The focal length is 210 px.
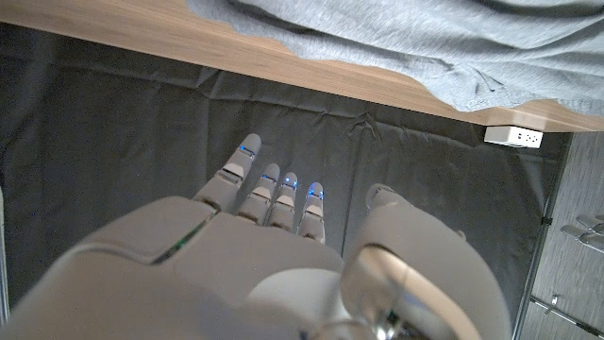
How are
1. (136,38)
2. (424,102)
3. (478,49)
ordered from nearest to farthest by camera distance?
(478,49)
(136,38)
(424,102)

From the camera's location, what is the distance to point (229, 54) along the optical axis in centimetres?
37.1

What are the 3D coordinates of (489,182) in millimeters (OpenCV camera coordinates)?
(642, 24, 703)

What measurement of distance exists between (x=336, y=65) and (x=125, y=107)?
435 millimetres

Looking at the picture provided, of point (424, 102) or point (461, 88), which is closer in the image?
point (461, 88)

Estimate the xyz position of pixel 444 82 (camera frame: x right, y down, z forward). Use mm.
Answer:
(179, -105, 257)

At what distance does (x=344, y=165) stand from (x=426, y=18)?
16.40 inches

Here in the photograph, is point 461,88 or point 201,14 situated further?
point 461,88

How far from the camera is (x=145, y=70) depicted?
0.434m

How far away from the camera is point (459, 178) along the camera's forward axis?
26.31 inches

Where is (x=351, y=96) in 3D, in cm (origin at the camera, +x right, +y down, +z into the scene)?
(13.4, -18.2, 52.5)

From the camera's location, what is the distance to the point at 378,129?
576mm

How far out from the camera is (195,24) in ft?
0.928

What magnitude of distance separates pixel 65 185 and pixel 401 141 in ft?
2.636

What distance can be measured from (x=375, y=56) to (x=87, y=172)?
576 millimetres

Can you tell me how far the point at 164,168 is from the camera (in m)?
0.466

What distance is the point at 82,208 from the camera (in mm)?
444

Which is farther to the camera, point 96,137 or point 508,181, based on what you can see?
point 508,181

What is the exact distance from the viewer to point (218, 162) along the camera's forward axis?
1.606 feet

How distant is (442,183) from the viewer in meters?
0.654

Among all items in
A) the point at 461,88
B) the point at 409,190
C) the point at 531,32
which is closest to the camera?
the point at 531,32

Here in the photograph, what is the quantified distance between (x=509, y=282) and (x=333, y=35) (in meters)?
1.084

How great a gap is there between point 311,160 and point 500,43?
40.6 centimetres
